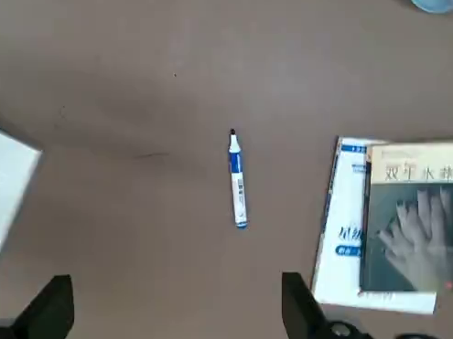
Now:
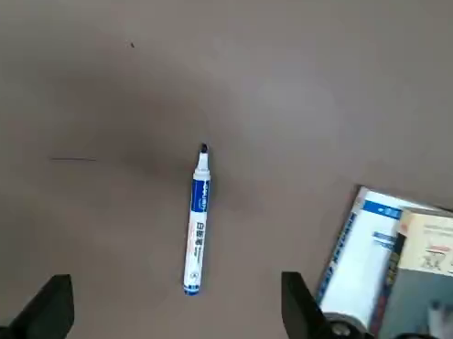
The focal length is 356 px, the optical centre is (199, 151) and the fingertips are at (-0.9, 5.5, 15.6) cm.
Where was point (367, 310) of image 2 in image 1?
[358, 216]
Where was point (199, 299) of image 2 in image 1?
[248, 230]
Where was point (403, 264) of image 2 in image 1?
[373, 180]
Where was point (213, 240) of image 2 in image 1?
[249, 188]
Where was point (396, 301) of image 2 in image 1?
[374, 205]
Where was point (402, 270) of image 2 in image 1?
[373, 185]
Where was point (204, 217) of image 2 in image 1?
[241, 176]
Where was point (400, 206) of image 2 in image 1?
[365, 144]
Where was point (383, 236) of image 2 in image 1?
[359, 165]
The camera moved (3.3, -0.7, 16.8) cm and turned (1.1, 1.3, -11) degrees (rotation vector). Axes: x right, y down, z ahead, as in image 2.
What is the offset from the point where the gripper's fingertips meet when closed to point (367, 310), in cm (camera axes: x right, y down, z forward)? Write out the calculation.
Match in image 1: (358, 216)
Lens distortion: small
Corrected for the turn = (358, 216) rotated by (-1.1, -1.3, 11) degrees = (333, 251)
Parallax in y = 251 - 310 = -59 px
Pixels from centre = 251 - 151 = 100 px
Depth = (focal length * move down - pixels from centre * move ahead) / parallax = (356 * (-0.7) - 100 * 16.8) / (-59) = (-249.2 - 1680) / (-59) = -1929.2 / (-59) = 32.7 cm
Right of the camera: about 15.6 cm
Down from the camera: about 14.8 cm
From the fingertips = (right, down, depth) - fingertips = (15.6, 14.8, 32.7) - (-0.9, 5.5, 15.6) = (16.5, 9.3, 17.1) cm
Between the fingers? no
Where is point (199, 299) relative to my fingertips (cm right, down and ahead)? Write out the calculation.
Match in image 1: (248, 230)
Lens distortion: small
Corrected for the turn = (248, 230) rotated by (-1.1, -1.3, 11) degrees = (223, 244)
Parallax in y = 244 - 299 = -55 px
Pixels from centre = 244 - 151 = 93 px
Depth = (focal length * move down - pixels from centre * move ahead) / parallax = (356 * (-0.7) - 93 * 16.8) / (-55) = (-249.2 - 1562.4) / (-55) = -1811.6 / (-55) = 32.9 cm
Right of the camera = (x - centre x) * depth / focal length = (199 - 199) * 32.9 / 356 = 0.0 cm
Down from the camera = (y - centre y) * depth / focal length = (299 - 151) * 32.9 / 356 = 13.7 cm
From the fingertips = (right, down, depth) - fingertips = (0.0, 13.7, 32.9) - (-0.9, 5.5, 15.6) = (0.9, 8.2, 17.3) cm
Between the fingers? no
